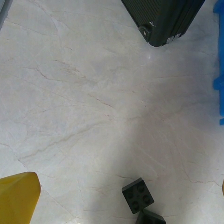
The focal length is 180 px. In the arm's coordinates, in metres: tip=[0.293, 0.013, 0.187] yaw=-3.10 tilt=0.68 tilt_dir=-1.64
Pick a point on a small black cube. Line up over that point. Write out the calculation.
Small black cube: at (138, 195)
Spot straight below the gripper: (119, 163)
Error right in the picture ≈ 0.024 m
Error up in the picture ≈ -0.039 m
Picture right, in the arm's axes = (cos(yaw), sin(yaw)) = (cos(-3.10), sin(-3.10)) = (-0.999, -0.042)
Picture up, in the arm's axes = (-sin(yaw), cos(yaw)) = (0.042, -0.999)
Move = error right * picture right + error up * picture up = 0.024 * (-0.999, -0.042) + (-0.039) * (0.042, -0.999) = (-0.026, 0.038) m
New position = tip + move = (0.293, 0.013) + (-0.026, 0.038) = (0.267, 0.051) m
Length of the move = sqrt((-0.026)^2 + 0.038^2) = 0.046 m
Lined up to begin with (within 0.02 m)? 0.046 >= 0.02, so no
